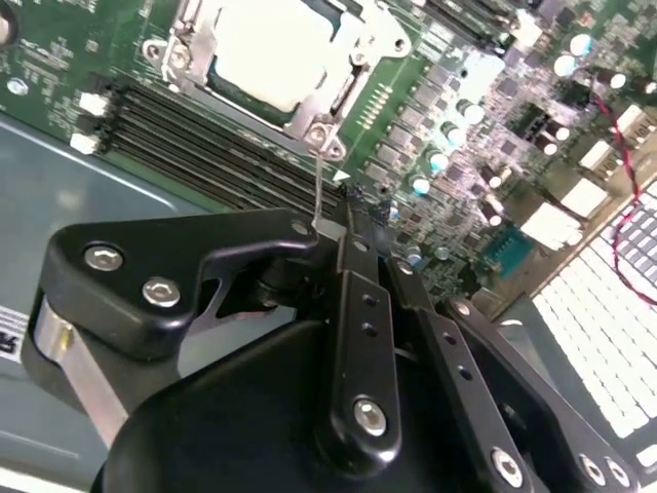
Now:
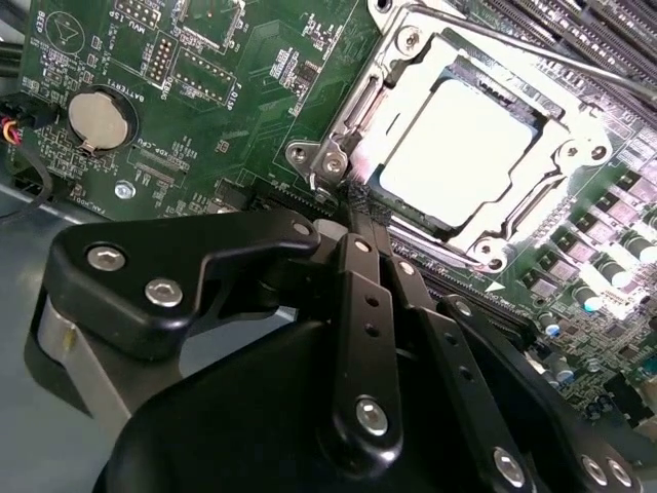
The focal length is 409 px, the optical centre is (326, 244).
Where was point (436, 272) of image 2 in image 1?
[288, 162]
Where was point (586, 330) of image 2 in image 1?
[430, 218]
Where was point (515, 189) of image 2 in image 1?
[331, 77]
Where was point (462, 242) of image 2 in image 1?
[297, 129]
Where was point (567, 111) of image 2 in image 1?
[364, 6]
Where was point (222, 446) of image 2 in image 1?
on the gripper
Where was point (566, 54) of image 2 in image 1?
out of view
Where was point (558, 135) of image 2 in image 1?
[355, 25]
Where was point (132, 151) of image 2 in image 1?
[19, 51]
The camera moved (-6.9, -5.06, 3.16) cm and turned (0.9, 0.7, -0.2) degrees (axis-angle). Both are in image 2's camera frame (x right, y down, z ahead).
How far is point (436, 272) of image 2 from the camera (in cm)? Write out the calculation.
In image 1: (288, 162)
Lens distortion: small
Corrected for the turn = (288, 162) rotated by (-0.9, -0.7, 0.2) degrees = (283, 168)
Shift in x = 283 - 436 = -153 px
Pixels from centre = 283 - 326 = -43 px
Depth = (focal length · move right - pixels from centre · move ahead) / shift = (409 · (-6.9) - (-43) · 3.16) / (-153) = (-2822.1 - (-135.88)) / (-153) = -2686.22 / (-153) = 17.6 cm
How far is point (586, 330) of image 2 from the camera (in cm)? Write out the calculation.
In image 1: (430, 218)
Lens distortion: small
Corrected for the turn = (430, 218) rotated by (-0.9, -0.7, 0.2) degrees = (425, 225)
Shift in x = 425 - 586 = -161 px
Pixels from centre = 425 - 326 = 99 px
Depth = (focal length · move right - pixels from centre · move ahead) / shift = (409 · (-6.9) - 99 · 3.16) / (-161) = (-2822.1 - 312.84) / (-161) = -3134.94 / (-161) = 19.5 cm
